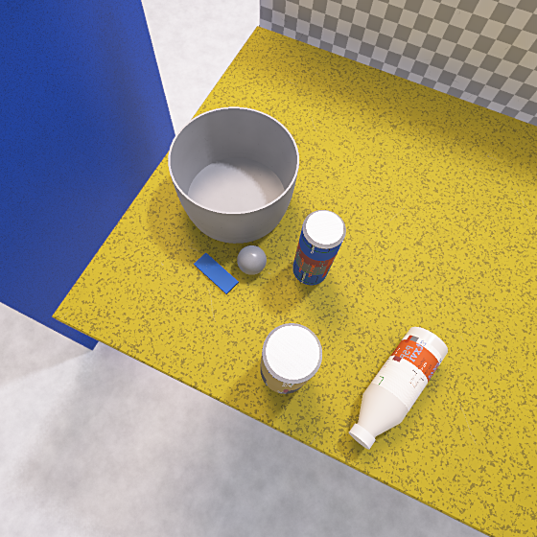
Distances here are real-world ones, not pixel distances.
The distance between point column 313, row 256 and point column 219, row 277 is 15.8cm.
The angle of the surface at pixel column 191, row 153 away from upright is 5 degrees.
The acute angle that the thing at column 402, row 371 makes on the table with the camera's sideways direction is 50 degrees.
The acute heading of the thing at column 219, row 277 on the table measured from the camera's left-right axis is 43 degrees.
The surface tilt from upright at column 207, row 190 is 90 degrees.
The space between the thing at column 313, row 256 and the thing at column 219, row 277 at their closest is 8.3cm.
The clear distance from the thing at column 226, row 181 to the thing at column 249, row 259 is 1.4cm.
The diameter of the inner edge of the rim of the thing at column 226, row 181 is 17.5cm.
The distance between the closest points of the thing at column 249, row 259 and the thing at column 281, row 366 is 10.5cm.
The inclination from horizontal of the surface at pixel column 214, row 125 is 89 degrees.
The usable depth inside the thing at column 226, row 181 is 10.2cm.
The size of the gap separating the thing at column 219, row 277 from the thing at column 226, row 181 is 2.6cm.
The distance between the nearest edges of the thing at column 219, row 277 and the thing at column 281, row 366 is 10.1cm.
